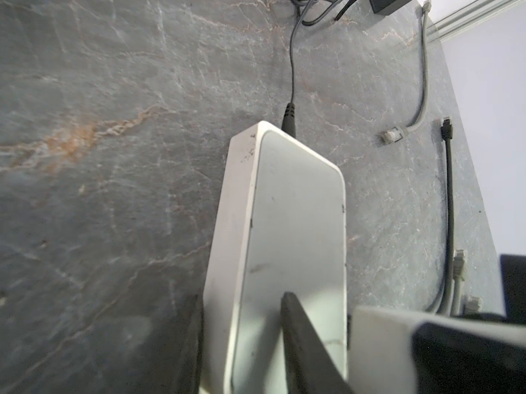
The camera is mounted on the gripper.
Relative to where the gripper currently aims, the ribbed black plug seen at (289, 119) lies 3 centimetres to the right and 5 centimetres up.
